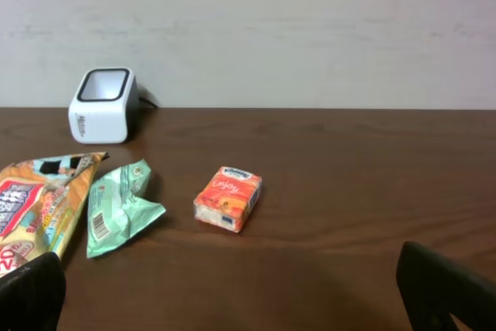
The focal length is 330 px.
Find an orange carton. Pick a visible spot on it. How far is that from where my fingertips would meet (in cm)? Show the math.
Where the fingertips would meet: at (223, 279), depth ≈ 9.5 cm
Orange carton: at (223, 204), depth ≈ 33.0 cm
Ahead = object depth - fingertip depth = 33.0 - 9.5 = 23.5 cm
Right of the fingertips ≈ 0.0 cm
Down from the fingertips ≈ 1.1 cm
Total distance = √(ahead² + right² + down²) = √(23.5² + 0.0² + 1.1²) = 23.5 cm
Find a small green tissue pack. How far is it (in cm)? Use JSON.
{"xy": [122, 212], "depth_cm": 31.0}
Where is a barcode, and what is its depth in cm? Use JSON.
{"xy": [100, 230], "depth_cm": 31.0}
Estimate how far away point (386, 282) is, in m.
0.279
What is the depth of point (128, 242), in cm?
33.0
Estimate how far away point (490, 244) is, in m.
0.309
